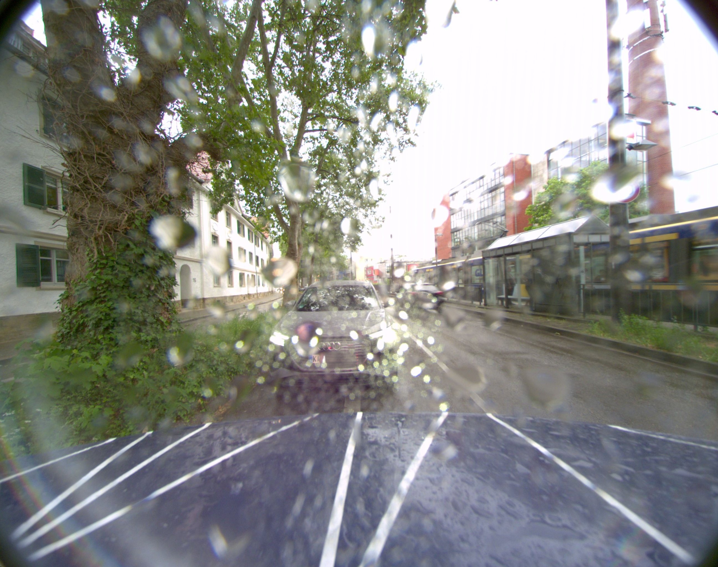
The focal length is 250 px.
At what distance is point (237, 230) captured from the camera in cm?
2814

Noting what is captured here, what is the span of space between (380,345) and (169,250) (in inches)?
129

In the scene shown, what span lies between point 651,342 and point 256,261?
37.6 m

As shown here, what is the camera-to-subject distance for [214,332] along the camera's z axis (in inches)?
288

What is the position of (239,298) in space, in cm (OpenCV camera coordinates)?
(-1314, 128, 2733)

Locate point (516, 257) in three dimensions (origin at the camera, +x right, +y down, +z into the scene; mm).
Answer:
(7336, -1341, 11832)

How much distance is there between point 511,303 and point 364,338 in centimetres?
1050

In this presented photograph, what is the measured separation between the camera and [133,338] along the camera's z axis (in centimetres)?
301

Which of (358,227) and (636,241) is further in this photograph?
(358,227)

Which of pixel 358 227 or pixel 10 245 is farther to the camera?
pixel 358 227

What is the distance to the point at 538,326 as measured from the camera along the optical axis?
7.79 meters

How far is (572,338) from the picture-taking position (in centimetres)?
632

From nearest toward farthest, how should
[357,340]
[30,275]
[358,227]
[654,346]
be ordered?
[357,340] → [654,346] → [30,275] → [358,227]

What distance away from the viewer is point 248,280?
3221 centimetres

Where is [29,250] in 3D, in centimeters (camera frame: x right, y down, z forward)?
(-1192, -128, 908)

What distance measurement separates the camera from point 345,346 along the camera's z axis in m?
3.12

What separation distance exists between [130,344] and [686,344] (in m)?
9.44

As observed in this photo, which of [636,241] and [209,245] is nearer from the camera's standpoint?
[636,241]

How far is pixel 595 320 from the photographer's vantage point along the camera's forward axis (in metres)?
7.55

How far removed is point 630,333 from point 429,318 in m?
6.26

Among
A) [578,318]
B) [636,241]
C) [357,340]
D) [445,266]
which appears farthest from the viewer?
[445,266]

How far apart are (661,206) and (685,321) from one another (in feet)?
119

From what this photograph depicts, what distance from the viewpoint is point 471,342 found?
667 cm
